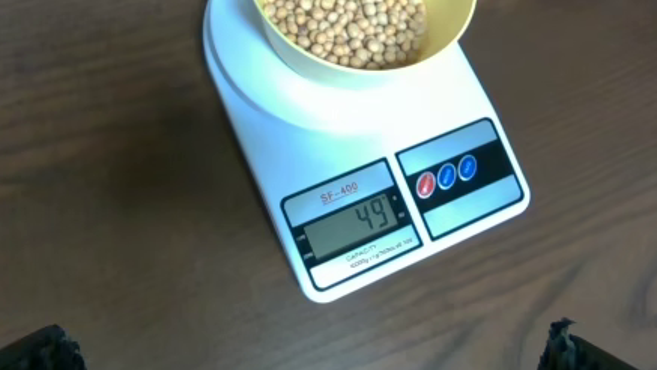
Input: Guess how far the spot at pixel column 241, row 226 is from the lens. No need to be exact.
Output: approximately 28 centimetres
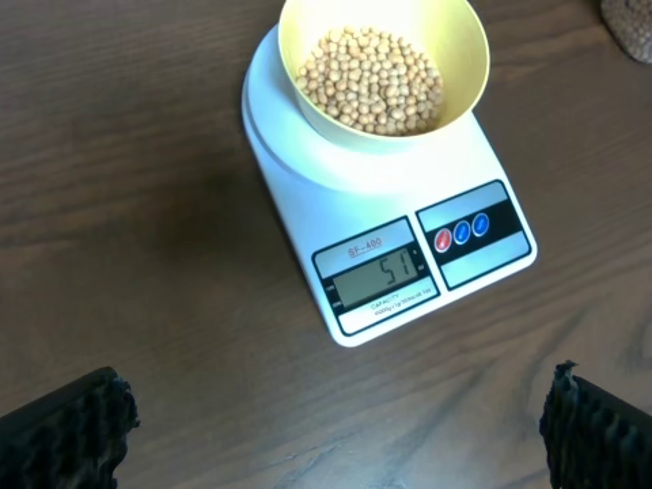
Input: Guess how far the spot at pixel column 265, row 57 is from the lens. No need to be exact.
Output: approximately 28 centimetres
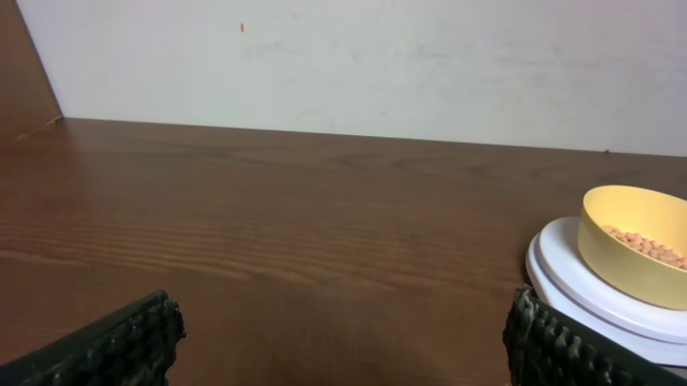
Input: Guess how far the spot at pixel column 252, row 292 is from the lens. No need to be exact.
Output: approximately 30 centimetres
